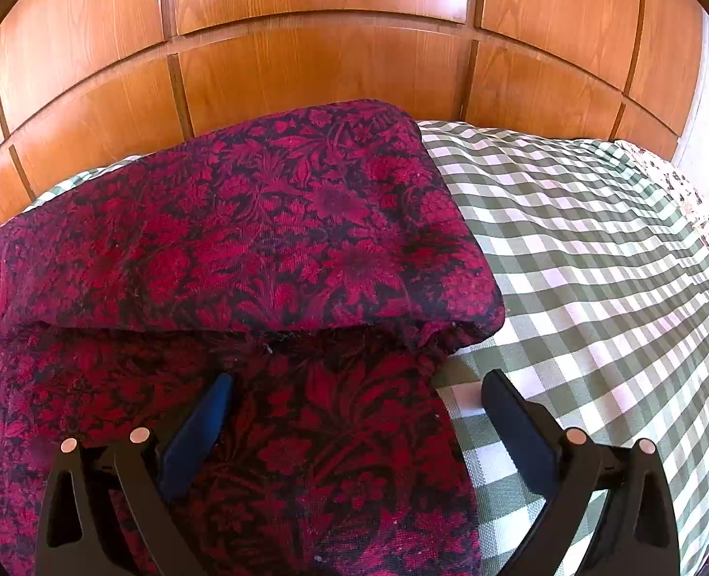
the green-and-white checked bedspread located at [576, 257] observed depth - 18.3 cm.
camera-to-point [397, 229] distance - 13.3 cm.
point [291, 474] observed depth - 8.6 cm.
point [428, 244] z-depth - 12.3 cm.
foreground pick, point [430, 165] vs point [350, 504] - Point [350, 504].
point [461, 303] depth value - 10.4 cm.
point [216, 357] depth value - 12.2 cm.
